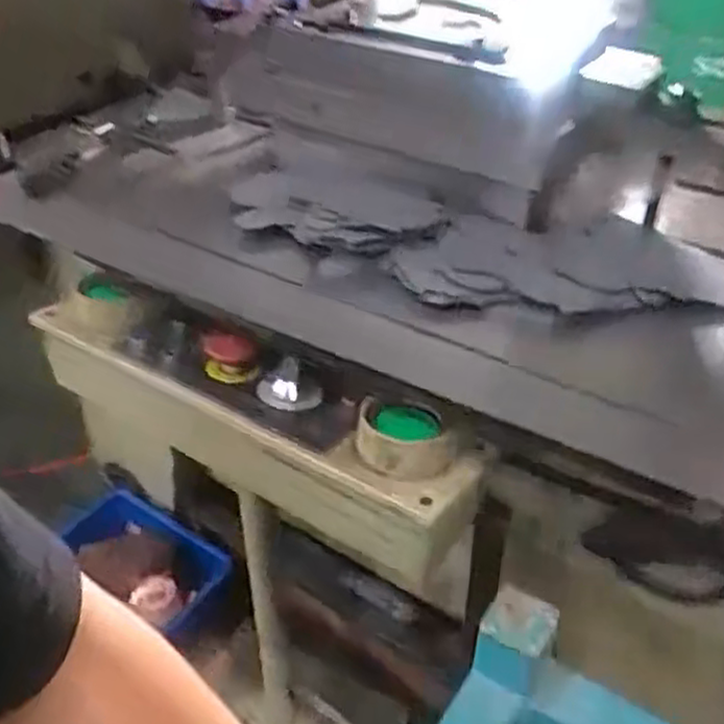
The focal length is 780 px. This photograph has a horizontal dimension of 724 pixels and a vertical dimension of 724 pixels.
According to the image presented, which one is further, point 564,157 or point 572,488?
point 564,157

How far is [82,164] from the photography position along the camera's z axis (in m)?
1.12

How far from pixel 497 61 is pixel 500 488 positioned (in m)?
0.47

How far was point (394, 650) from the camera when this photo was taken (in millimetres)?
1302

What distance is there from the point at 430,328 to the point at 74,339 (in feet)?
1.37

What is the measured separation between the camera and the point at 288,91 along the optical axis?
1.05 m

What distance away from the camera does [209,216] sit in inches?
38.07

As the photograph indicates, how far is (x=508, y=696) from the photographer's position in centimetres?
50.7

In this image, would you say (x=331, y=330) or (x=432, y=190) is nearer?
(x=331, y=330)

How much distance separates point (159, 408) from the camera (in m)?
0.84

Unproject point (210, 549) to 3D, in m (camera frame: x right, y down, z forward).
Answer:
(-0.282, 0.348, 1.444)

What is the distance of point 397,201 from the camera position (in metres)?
0.99

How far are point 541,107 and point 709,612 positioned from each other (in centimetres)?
58.8

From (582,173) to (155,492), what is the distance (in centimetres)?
101.1

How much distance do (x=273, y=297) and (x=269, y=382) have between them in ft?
0.42

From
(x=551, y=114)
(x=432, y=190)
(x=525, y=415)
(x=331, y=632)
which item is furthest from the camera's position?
(x=331, y=632)

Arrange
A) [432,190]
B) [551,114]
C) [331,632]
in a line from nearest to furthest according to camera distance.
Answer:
[551,114] → [432,190] → [331,632]

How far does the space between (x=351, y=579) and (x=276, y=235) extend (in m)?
0.71

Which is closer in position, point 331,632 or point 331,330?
point 331,330

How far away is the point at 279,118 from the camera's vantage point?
1107mm

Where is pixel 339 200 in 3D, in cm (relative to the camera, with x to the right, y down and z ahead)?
(-3.1, -22.4, 107.7)

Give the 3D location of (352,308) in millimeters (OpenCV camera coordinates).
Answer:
(-11, -60, 860)

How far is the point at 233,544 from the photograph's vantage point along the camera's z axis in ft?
4.68
